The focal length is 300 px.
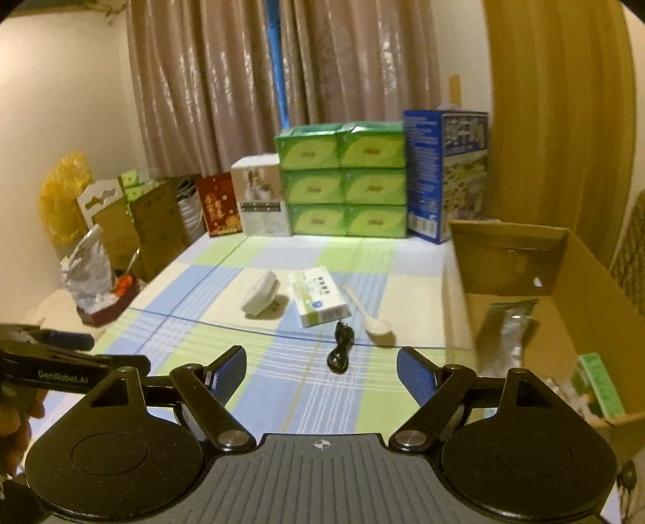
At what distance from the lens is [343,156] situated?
0.571 meters

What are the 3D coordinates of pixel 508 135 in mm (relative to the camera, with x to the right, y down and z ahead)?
(450, -343, 563)

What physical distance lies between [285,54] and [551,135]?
4.183 feet

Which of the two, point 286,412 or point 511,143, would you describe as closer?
point 286,412

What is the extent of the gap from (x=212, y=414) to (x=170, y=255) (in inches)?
58.88

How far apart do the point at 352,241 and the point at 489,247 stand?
1.050 feet

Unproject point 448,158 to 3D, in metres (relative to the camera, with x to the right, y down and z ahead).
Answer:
(0.250, -0.234, 0.520)

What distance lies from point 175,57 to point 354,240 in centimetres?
166.9

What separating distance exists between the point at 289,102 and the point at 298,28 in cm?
42.3

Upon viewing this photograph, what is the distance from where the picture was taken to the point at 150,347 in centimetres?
43.4

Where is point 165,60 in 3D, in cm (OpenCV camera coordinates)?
(-95.3, -134.4, 132.3)

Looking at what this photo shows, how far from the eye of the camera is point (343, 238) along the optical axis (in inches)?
26.43

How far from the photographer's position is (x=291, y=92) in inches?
51.58

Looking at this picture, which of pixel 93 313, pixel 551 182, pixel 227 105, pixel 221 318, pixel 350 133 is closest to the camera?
pixel 221 318

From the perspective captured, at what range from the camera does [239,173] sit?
656mm

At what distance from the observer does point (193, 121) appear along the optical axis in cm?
147.4

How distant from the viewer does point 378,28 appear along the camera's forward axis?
1.065m

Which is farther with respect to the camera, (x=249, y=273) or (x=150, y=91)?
(x=150, y=91)

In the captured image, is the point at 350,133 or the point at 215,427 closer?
the point at 215,427

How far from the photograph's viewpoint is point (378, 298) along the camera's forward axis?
48.4 cm

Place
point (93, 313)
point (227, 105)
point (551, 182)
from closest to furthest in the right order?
point (551, 182) < point (93, 313) < point (227, 105)

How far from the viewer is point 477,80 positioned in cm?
60.7

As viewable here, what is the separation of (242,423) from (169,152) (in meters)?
1.936
